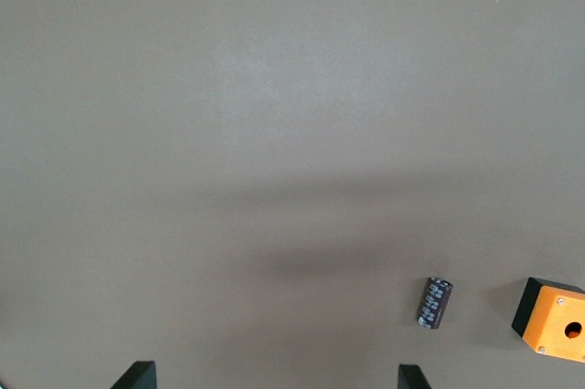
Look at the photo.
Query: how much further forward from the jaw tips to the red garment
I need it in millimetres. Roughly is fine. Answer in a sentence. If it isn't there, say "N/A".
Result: N/A
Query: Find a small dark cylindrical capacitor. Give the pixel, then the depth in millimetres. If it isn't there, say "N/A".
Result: [434, 303], 522 mm
